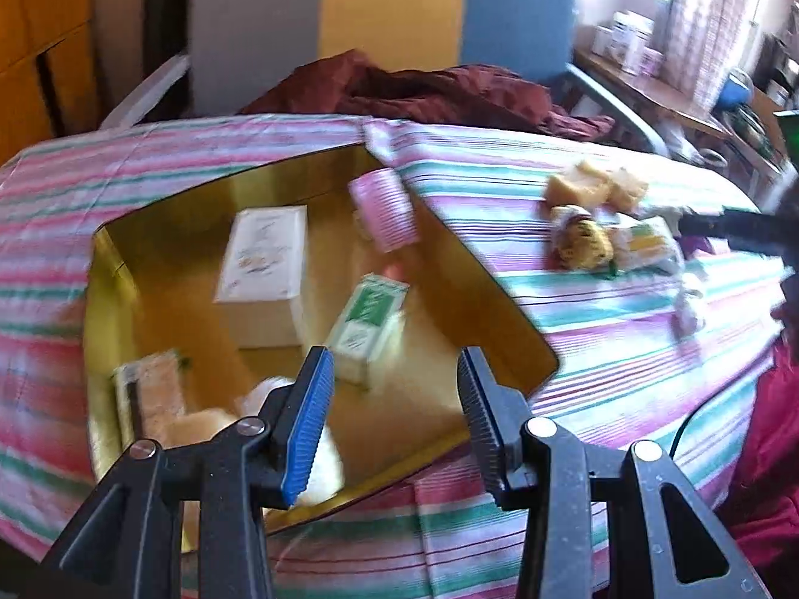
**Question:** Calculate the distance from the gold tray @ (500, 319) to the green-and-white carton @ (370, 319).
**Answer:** 8.9cm

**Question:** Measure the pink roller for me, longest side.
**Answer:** 6.4cm

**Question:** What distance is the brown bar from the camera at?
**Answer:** 19.2cm

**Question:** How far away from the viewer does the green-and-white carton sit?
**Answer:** 23.2cm

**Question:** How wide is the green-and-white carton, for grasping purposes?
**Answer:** 3.4cm

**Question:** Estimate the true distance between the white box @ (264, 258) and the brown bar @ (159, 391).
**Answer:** 11.6cm

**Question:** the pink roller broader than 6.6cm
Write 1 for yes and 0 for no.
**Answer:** 0

